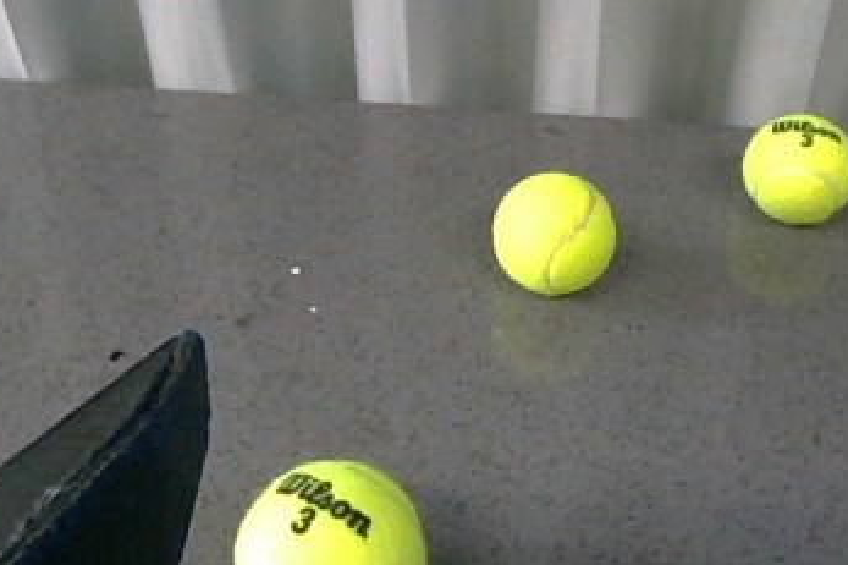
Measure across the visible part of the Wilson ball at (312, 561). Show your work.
Real span ~ 6.7 cm
Endpoints: (233, 561), (428, 561)
Span in the image = 428 - 233 = 195 px
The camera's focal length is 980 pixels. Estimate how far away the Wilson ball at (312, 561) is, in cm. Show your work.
Distance from the camera = focal length * real span / span in the image = 980 * 6.7 / 195 = 33.7 cm
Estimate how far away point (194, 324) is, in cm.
50.2
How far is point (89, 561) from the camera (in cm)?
7.6
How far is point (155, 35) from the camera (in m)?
0.703
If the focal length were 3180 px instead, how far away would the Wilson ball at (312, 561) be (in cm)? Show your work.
Distance from the camera = focal length * real span / span in the image = 3180 * 6.7 / 195 = 109.3 cm
